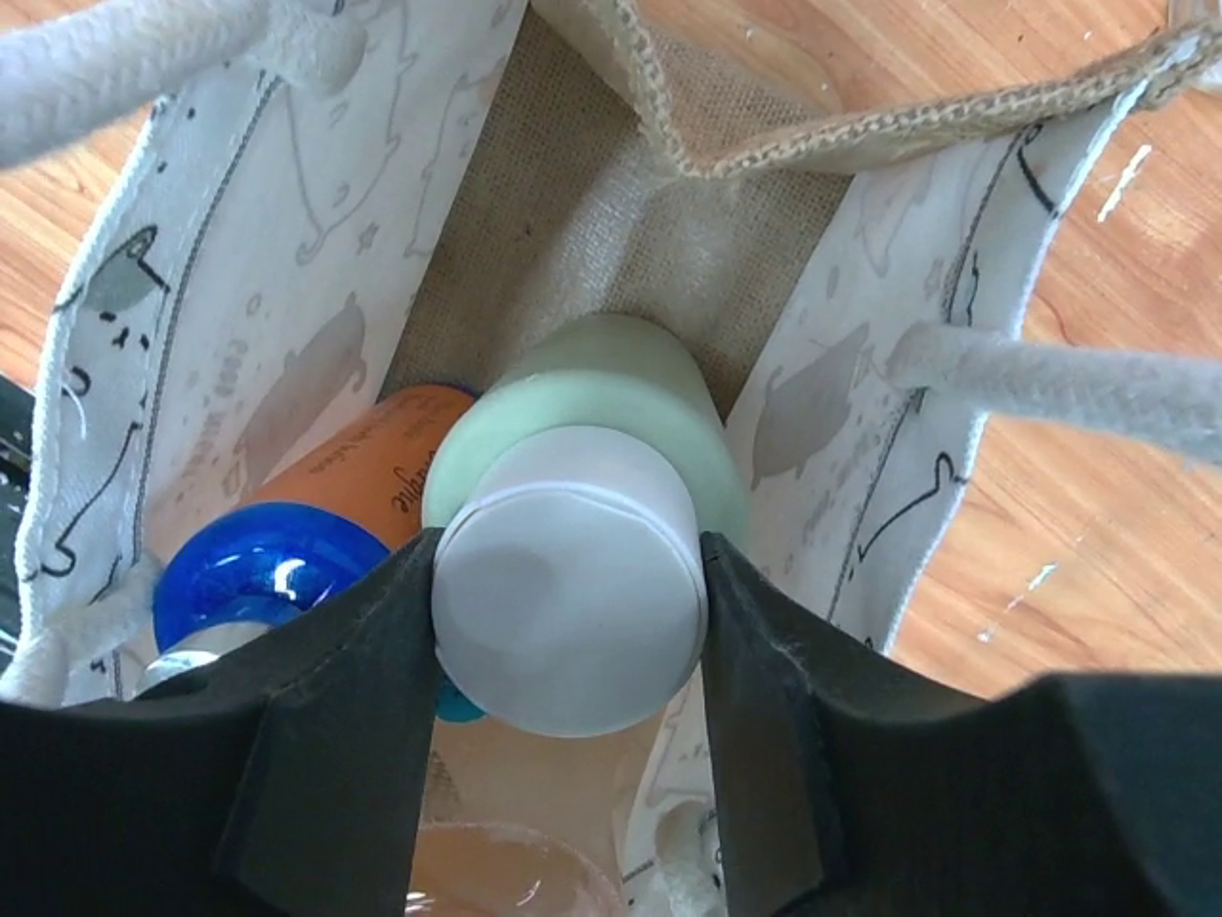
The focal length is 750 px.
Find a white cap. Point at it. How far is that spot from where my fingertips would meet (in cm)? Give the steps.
Where the fingertips would meet: pixel (573, 551), depth ≈ 14.9 cm
White cap: pixel (569, 602), depth ≈ 12.0 cm
Ahead = object depth - fingertip depth = 12.0 - 14.9 = -2.9 cm
Right of the fingertips ≈ 0.1 cm
Down from the fingertips ≈ 0.4 cm
Total distance = √(ahead² + right² + down²) = √((-2.9)² + 0.1² + 0.4²) = 2.9 cm
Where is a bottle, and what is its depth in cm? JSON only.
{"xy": [329, 516], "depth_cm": 15.3}
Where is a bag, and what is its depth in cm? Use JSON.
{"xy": [312, 247], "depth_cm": 17.7}
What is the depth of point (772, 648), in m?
0.087
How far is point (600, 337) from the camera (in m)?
0.198
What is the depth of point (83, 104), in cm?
8.4
